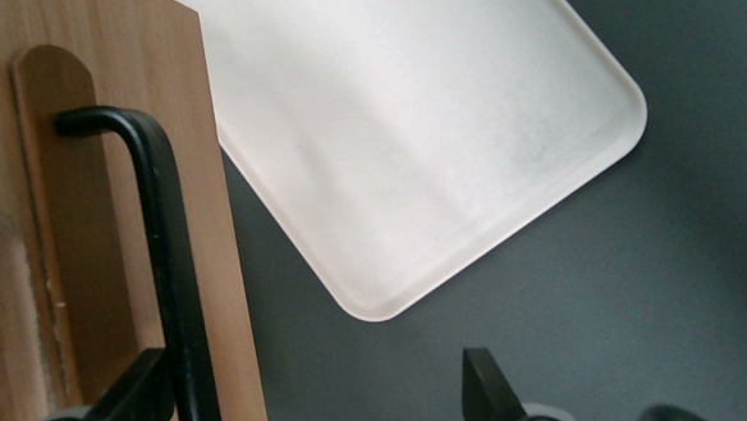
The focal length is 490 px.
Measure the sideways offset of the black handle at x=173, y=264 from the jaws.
Left by 38mm.
